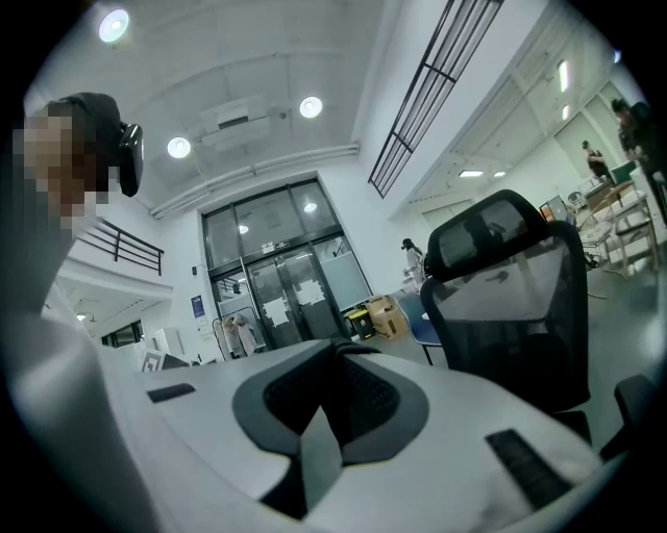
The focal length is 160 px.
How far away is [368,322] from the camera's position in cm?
306.9

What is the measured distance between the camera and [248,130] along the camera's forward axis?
2564mm

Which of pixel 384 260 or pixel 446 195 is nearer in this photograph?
pixel 384 260

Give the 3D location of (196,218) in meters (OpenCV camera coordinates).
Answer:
(-3.417, -1.158, 3.096)

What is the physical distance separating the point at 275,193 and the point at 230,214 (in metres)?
1.336

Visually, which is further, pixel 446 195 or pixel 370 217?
pixel 446 195

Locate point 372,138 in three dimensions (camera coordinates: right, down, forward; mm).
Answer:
(941, -3126, 3259)

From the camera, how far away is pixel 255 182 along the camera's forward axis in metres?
3.542

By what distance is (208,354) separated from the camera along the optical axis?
8.016ft

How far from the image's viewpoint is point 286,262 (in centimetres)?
347.7

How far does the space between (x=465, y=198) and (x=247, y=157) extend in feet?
23.666

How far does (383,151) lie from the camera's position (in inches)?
119.91

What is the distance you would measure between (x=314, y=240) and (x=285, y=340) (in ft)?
7.645

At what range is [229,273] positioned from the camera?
10.506 feet

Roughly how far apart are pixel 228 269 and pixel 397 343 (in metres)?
3.687

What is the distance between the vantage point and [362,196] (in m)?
3.907

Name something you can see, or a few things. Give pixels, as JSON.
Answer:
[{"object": "grey strap", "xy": [319, 454]}]

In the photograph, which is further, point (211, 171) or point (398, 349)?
point (211, 171)
